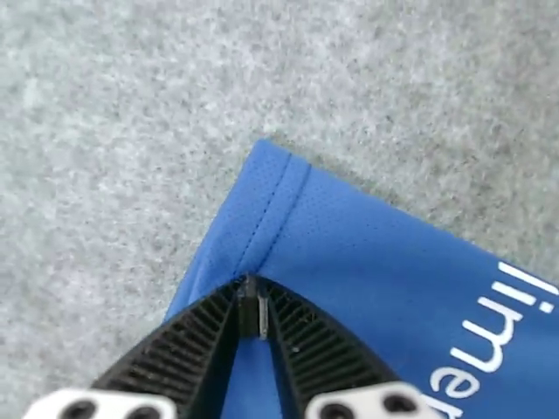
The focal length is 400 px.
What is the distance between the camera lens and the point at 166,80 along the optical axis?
11.3cm

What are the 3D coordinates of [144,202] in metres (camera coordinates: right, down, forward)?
(-0.037, -0.001, 0.117)

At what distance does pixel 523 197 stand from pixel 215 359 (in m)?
0.096

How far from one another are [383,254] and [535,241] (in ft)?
0.149

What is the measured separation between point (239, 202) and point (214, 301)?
0.028 m

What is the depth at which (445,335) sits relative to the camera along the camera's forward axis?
4.45 inches

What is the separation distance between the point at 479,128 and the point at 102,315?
12.3cm

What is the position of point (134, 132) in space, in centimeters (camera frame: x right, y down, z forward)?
(-3.9, -2.1, 11.5)

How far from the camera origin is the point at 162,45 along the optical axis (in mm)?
113

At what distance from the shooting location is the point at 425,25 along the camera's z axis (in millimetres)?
110

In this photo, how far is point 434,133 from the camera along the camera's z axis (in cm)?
11.3

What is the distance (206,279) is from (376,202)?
0.053 meters

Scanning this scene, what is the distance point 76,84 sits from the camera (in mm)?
114

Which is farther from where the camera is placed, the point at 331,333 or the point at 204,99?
the point at 204,99

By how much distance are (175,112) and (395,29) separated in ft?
0.214

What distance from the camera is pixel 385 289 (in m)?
0.113

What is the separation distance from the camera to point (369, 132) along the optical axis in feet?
0.372

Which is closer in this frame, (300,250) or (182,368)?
(182,368)

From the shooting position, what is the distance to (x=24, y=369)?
4.83 inches

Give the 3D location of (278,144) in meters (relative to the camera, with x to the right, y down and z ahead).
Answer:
(0.002, -0.017, 0.114)

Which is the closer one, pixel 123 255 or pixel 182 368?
pixel 182 368
